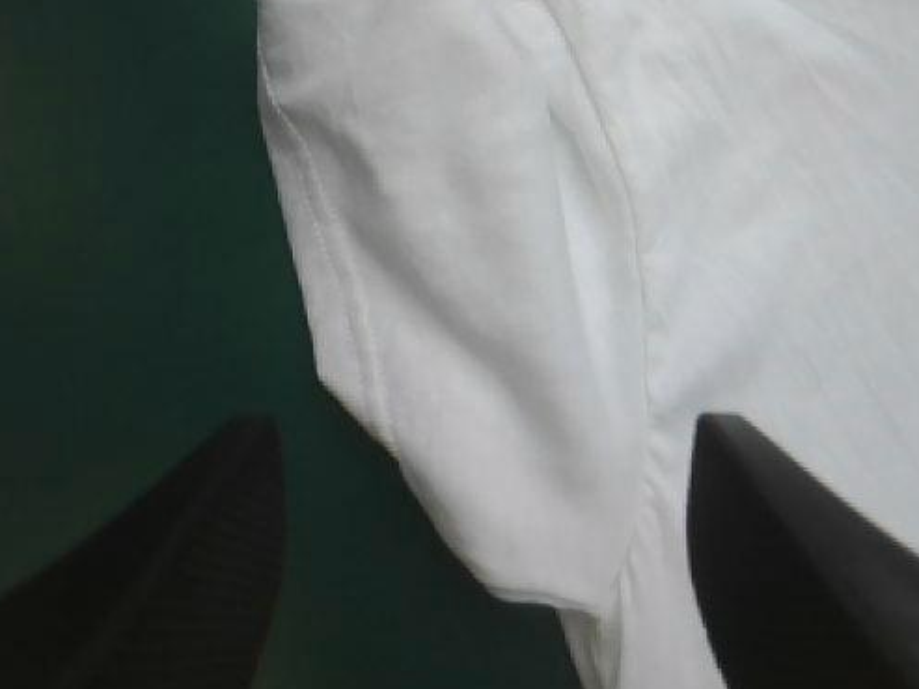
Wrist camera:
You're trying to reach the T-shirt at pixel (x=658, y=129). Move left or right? right
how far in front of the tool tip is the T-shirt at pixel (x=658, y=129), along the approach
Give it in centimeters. about 15.1 cm
